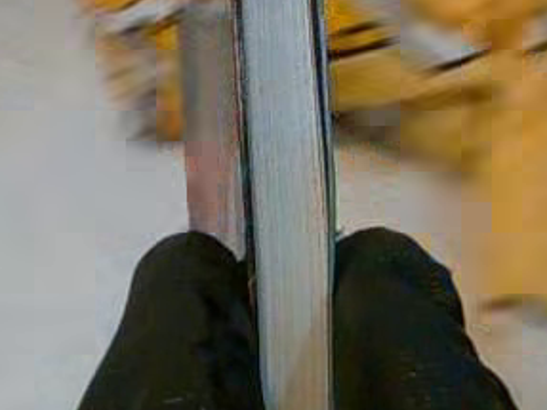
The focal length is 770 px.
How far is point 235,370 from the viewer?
72 mm

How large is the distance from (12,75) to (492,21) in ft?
1.221

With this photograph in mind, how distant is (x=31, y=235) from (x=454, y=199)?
247mm

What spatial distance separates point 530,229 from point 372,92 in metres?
0.132

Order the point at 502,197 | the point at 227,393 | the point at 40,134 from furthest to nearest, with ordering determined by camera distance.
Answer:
1. the point at 40,134
2. the point at 502,197
3. the point at 227,393

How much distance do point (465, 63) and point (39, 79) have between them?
333 mm

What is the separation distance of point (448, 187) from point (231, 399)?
1.365ft

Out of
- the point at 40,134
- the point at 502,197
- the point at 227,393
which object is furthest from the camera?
the point at 40,134

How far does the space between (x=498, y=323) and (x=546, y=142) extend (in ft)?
0.396

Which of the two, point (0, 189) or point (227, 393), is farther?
point (0, 189)

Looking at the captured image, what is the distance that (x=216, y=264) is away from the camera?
8.7cm

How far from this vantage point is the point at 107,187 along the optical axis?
1.577ft

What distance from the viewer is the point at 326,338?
8.4 cm

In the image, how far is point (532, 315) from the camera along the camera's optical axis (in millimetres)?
370

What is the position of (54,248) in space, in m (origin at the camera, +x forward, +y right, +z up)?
(0.432, -0.125, -0.025)

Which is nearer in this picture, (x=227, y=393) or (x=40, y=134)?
(x=227, y=393)

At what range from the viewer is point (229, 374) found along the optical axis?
0.232 ft

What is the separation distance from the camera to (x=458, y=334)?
76mm

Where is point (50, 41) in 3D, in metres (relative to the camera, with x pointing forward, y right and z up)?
(0.678, -0.200, 0.146)

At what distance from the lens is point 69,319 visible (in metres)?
0.386

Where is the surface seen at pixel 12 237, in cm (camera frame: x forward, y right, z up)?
(44.0, -15.2, -1.9)

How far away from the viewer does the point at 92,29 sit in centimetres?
69.3

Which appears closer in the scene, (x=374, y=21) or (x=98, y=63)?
(x=374, y=21)
